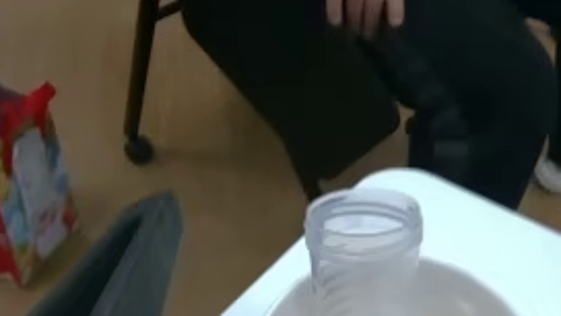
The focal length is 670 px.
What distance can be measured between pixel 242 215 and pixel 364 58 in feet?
2.093

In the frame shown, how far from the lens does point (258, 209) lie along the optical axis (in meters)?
1.375

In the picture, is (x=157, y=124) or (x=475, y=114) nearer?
(x=475, y=114)

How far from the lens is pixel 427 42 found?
760 mm

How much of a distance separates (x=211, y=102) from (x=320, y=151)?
79.5 centimetres

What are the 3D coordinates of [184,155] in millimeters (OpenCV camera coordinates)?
(-201, 0, 1513)

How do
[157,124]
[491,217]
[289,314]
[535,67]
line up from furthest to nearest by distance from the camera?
[157,124] → [535,67] → [491,217] → [289,314]

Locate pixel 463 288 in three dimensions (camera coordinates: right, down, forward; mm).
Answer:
(52, 37, 183)

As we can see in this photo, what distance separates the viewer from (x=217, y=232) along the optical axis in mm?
1330

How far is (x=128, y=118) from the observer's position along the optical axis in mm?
1391

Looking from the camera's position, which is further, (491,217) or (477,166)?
(477,166)

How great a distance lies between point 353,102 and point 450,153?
13.5 centimetres

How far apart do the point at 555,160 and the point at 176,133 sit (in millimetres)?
835

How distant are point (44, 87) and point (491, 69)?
2.221 ft

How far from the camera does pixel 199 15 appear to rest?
96.0 cm

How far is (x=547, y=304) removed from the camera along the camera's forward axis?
0.281 m

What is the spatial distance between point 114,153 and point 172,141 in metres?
0.124

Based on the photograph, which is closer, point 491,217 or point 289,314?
point 289,314

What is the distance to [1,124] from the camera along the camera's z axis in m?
1.200

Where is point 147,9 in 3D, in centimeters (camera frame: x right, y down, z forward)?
(-20.4, -23.2, 114.2)

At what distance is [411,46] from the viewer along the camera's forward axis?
2.515ft

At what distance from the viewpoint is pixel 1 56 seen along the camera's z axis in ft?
6.072

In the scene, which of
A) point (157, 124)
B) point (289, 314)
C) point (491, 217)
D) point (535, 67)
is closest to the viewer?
point (289, 314)
